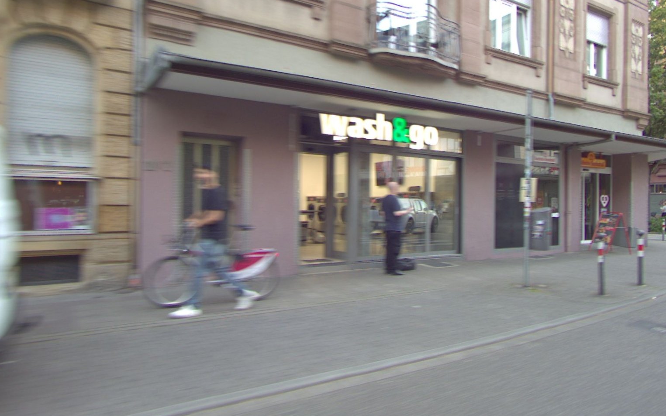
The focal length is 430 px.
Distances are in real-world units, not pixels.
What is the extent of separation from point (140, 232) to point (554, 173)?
10878 mm

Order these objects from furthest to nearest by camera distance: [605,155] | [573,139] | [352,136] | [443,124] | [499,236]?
1. [605,155]
2. [573,139]
3. [499,236]
4. [443,124]
5. [352,136]

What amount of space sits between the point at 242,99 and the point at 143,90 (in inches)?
62.8

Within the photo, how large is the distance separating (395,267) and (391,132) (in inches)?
99.0

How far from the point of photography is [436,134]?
10.9 m

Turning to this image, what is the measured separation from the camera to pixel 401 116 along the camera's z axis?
28.0 ft

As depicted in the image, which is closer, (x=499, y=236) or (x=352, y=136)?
(x=352, y=136)

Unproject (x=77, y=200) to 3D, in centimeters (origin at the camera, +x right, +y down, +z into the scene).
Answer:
(-374, -11, 611)

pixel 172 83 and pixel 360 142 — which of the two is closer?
pixel 172 83

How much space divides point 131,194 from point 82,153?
915 mm

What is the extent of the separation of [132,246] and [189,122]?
208 cm

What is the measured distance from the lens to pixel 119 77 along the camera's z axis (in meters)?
6.28

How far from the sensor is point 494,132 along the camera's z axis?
10800 millimetres

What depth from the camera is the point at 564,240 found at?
40.9ft

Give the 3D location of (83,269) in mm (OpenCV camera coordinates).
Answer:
(-3633, 854, 6067)

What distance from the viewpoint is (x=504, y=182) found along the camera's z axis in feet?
36.5

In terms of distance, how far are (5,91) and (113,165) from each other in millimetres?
1685

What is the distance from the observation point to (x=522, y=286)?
7251mm

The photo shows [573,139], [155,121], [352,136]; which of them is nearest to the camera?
[155,121]

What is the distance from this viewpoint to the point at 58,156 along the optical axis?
6096mm

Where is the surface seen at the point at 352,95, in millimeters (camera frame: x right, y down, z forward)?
(314, -1806, 7150)

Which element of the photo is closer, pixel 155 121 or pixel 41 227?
pixel 41 227

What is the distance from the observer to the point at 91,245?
20.0 feet
